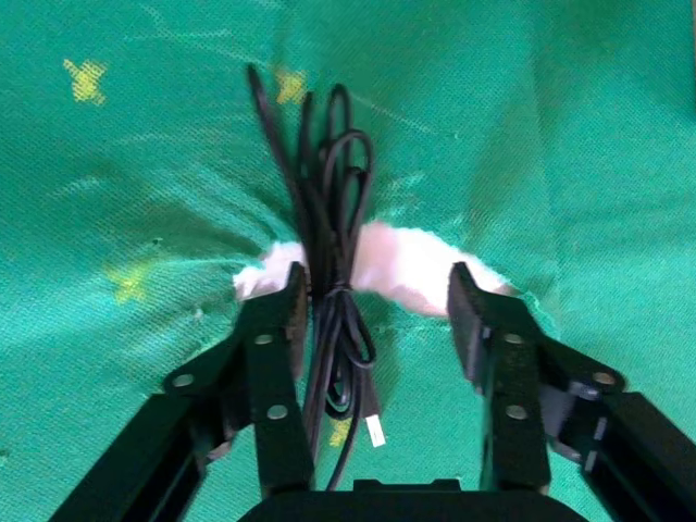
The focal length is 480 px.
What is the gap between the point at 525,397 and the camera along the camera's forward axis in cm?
9.6

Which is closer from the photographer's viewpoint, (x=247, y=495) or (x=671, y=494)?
(x=671, y=494)

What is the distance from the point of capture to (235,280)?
166mm

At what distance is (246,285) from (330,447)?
0.221 feet

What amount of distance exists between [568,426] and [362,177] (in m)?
0.102

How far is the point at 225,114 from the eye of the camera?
0.535ft

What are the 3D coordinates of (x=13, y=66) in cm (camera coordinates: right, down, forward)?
(-10.7, -6.2, 15.1)

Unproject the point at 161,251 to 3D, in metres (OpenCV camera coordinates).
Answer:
(-0.063, -0.003, 0.161)

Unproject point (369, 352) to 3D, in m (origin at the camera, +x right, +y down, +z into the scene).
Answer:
(0.008, 0.033, 0.171)

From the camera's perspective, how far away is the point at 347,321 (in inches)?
6.50

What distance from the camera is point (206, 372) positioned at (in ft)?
0.349

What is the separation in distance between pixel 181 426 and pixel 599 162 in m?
0.180

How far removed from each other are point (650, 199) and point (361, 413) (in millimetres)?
146

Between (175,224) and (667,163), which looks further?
(667,163)

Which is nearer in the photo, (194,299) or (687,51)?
(194,299)

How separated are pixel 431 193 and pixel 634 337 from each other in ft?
0.350

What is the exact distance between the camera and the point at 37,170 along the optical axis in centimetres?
15.3

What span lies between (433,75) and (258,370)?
0.128 meters

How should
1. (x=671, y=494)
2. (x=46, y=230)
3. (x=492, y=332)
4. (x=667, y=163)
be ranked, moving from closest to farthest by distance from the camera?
(x=671, y=494), (x=492, y=332), (x=46, y=230), (x=667, y=163)

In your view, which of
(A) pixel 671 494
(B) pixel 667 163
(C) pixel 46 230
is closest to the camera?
(A) pixel 671 494

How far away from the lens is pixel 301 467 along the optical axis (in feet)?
0.260

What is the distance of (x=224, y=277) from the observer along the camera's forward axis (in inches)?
6.49

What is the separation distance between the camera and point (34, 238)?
0.504ft
